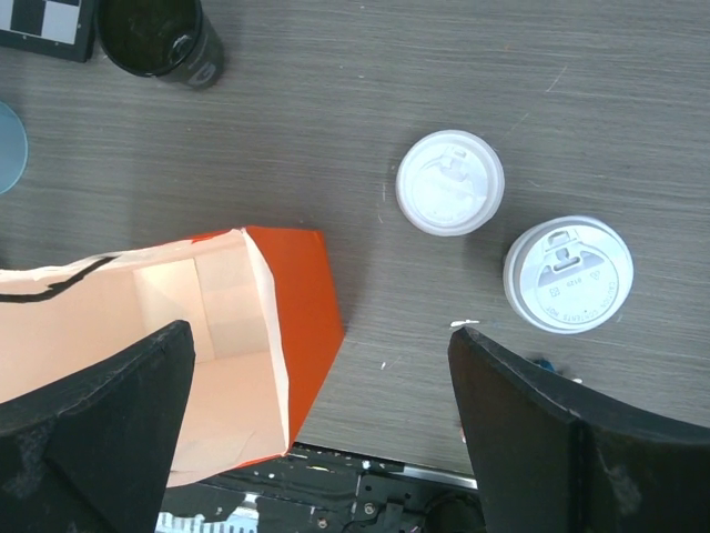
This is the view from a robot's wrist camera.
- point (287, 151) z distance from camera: 47.5 cm
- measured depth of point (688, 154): 44.9 cm
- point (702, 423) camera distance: 46.7 cm
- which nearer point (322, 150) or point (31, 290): point (31, 290)
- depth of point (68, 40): 46.1 cm
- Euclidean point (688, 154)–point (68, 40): 60.0 cm
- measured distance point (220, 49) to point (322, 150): 13.5 cm
